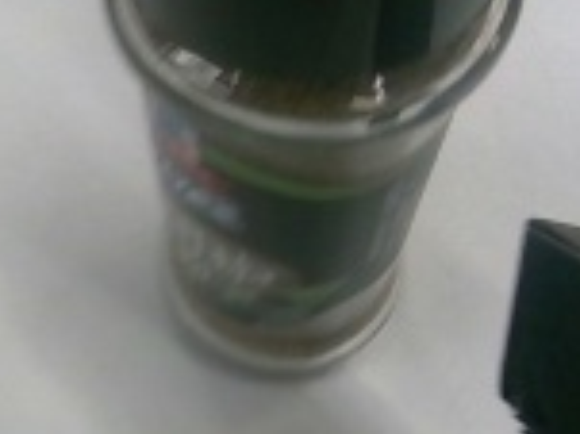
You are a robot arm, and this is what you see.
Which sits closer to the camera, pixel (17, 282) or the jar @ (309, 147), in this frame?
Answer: the jar @ (309, 147)
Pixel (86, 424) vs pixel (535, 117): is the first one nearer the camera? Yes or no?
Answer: yes
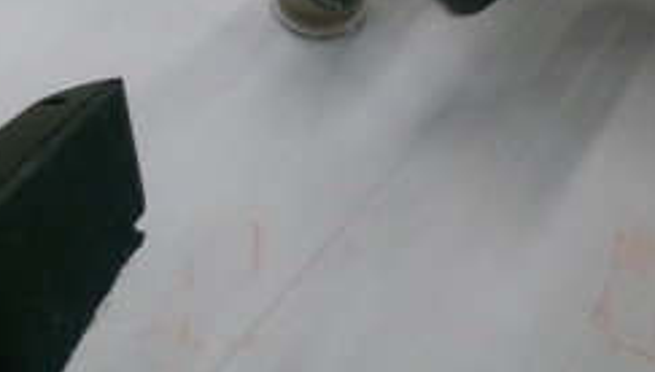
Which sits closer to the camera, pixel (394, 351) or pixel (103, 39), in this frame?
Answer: pixel (394, 351)
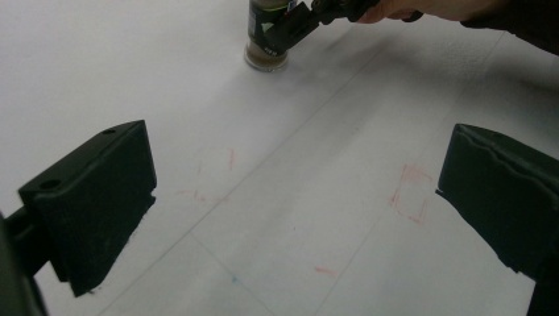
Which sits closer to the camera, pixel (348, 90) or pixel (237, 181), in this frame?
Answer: pixel (237, 181)
